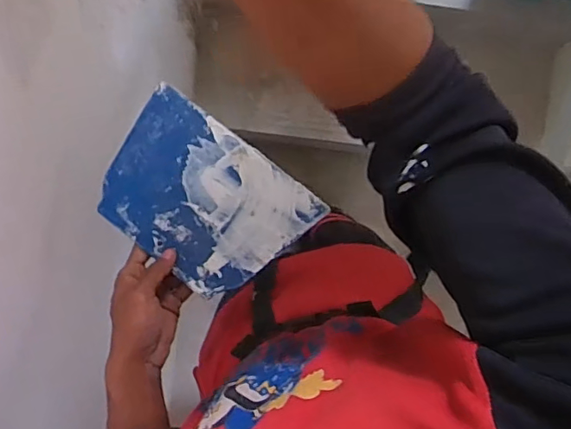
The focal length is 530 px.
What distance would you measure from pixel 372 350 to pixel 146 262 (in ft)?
0.85

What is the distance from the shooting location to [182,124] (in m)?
0.55

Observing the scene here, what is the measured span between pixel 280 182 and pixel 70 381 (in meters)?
0.34

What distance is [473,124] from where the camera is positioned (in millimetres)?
283

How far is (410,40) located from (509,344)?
0.511 ft

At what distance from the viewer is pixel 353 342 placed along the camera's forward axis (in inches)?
15.44

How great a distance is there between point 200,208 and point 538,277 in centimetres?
35.3

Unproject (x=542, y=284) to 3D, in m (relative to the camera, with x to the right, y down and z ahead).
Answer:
(0.119, 0.033, 0.244)

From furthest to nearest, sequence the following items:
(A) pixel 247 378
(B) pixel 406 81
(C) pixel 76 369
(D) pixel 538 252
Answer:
(C) pixel 76 369 > (A) pixel 247 378 > (B) pixel 406 81 > (D) pixel 538 252

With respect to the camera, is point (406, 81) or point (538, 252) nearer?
point (538, 252)

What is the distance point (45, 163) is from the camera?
1.746 feet

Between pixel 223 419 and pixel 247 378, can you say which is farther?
pixel 247 378

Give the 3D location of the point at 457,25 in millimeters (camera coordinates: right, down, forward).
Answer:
(418, -460, 1281)

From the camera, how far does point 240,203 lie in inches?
20.93

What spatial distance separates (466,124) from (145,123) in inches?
14.29

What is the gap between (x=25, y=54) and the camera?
0.47 m

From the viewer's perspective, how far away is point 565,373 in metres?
0.22

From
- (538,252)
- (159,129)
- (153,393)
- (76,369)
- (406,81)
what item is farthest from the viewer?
(76,369)

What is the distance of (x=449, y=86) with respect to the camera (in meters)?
0.28

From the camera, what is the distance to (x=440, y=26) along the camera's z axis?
51.05 inches

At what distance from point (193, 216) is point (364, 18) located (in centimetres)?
32.5

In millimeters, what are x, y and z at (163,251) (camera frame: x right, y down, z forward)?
(-121, 37, 524)

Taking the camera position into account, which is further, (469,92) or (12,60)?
(12,60)
